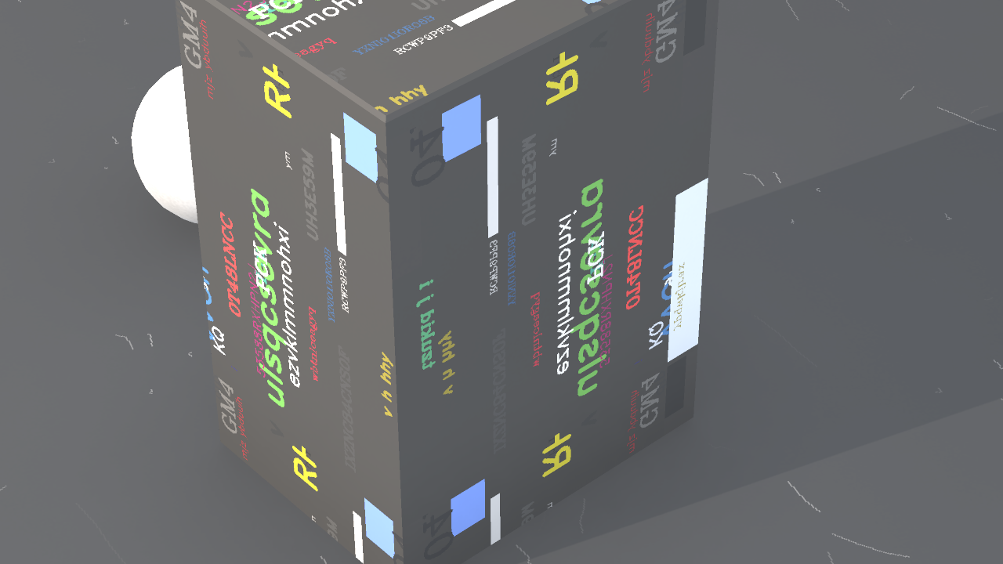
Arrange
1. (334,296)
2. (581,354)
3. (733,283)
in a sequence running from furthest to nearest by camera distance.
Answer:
(733,283) → (581,354) → (334,296)

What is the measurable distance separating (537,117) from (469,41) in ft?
0.066

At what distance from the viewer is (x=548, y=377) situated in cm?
49.5

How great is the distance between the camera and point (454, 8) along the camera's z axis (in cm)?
45.1

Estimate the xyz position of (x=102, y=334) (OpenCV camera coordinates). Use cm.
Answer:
(-9.1, 1.2, 56.4)

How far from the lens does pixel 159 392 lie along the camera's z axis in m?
0.549

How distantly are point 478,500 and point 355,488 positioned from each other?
0.025 m

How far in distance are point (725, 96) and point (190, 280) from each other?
15.1 centimetres

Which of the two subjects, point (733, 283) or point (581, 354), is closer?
point (581, 354)

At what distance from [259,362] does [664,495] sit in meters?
0.091

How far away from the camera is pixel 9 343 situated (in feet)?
1.843

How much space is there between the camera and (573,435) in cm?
51.1

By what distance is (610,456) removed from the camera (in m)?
0.525

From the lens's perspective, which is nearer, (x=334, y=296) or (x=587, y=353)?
(x=334, y=296)

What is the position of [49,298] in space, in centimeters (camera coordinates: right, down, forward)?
(-10.5, 0.4, 57.4)

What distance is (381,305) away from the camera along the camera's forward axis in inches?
17.84

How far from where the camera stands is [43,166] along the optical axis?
61.4cm

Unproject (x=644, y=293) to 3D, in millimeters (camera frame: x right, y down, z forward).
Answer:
(29, 2, 504)

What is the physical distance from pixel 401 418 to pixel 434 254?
3.6cm

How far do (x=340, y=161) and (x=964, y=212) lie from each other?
8.30 inches

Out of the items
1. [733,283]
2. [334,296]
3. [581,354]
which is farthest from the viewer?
[733,283]

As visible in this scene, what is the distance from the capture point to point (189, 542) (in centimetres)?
51.2

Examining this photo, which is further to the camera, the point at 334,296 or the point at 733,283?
the point at 733,283
